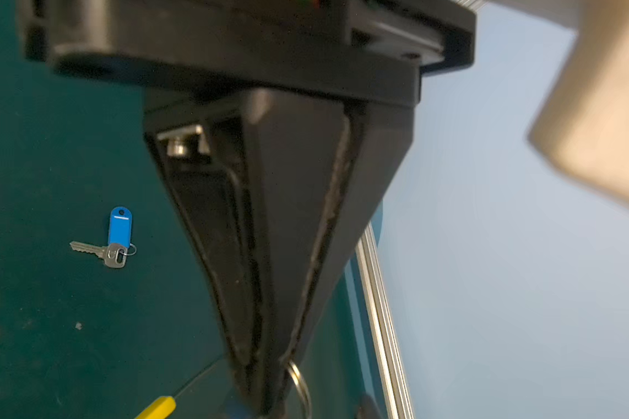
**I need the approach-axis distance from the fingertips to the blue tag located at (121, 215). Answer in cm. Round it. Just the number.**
31

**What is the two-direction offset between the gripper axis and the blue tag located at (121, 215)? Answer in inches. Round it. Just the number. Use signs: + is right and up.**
(-9, -4)

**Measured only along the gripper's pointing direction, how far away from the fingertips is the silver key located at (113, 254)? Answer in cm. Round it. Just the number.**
27

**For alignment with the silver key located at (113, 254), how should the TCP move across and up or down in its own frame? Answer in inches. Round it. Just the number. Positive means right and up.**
(-8, -5)

